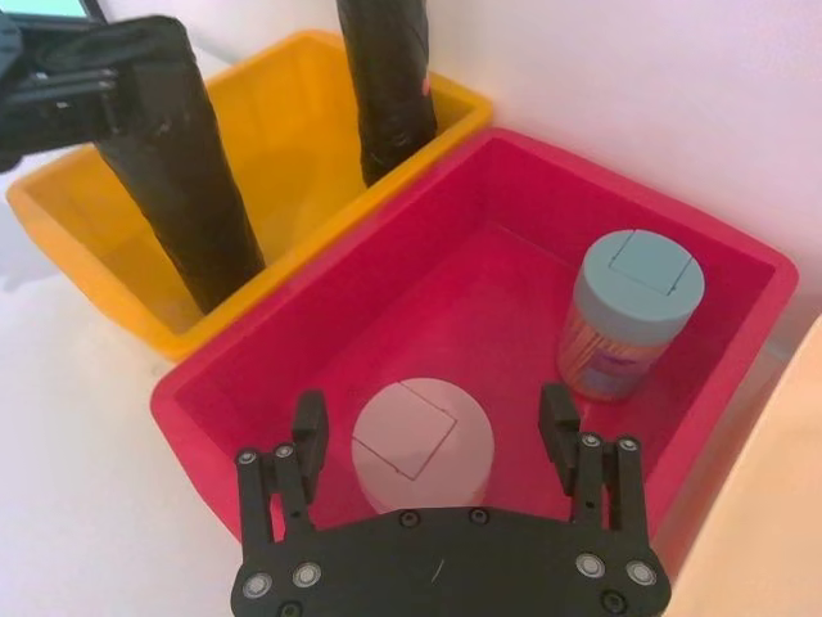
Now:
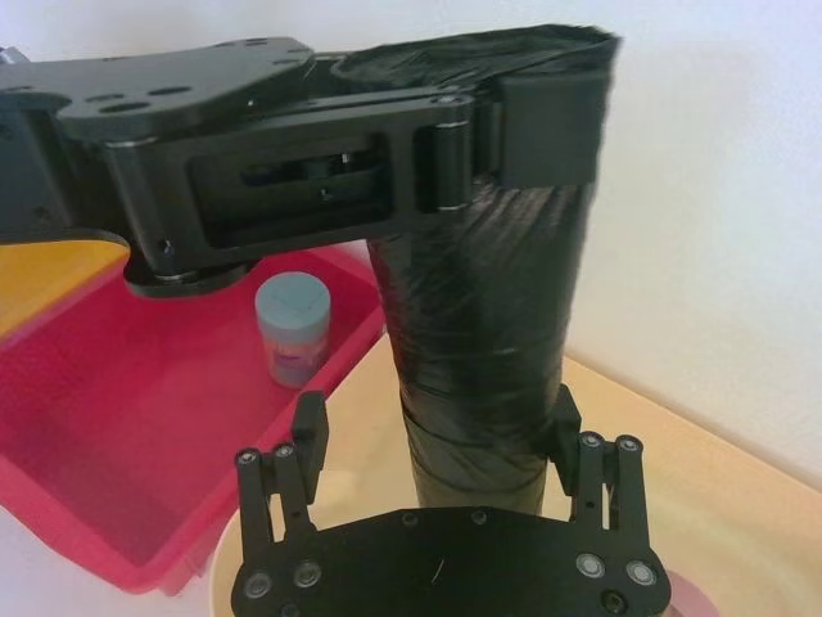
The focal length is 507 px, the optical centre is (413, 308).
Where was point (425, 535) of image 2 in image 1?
on the gripper
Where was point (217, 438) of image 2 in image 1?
[494, 473]
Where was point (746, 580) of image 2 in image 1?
out of view
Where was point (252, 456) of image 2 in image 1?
on the gripper
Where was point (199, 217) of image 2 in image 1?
on the gripper
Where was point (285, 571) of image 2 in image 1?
on the gripper
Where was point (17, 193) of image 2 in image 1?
moved
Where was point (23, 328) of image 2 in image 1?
[260, 311]
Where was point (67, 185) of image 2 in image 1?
moved
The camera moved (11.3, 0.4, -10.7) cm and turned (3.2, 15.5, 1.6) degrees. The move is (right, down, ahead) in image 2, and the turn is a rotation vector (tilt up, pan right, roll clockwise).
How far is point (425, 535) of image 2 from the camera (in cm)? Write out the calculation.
Match in image 1: it moves with the camera, so can't triangulate
Estimated depth: about 9.7 cm
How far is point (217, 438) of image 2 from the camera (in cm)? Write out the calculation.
Match in image 1: (494, 473)
Lens distortion: small
With the camera's turn undone = (494, 473) rotated by (-3.2, -15.5, -1.6) degrees = (361, 503)
Disparity in x = 361 - 217 = 144 px
Pixels from centre = 361 - 413 = -52 px
Depth = (focal length * move right - pixels from centre * move ahead) / disparity = (507 * 11.3 - (-52) * (-10.7)) / 144 = (5729.1 - 556.4) / 144 = 5172.7 / 144 = 35.9 cm
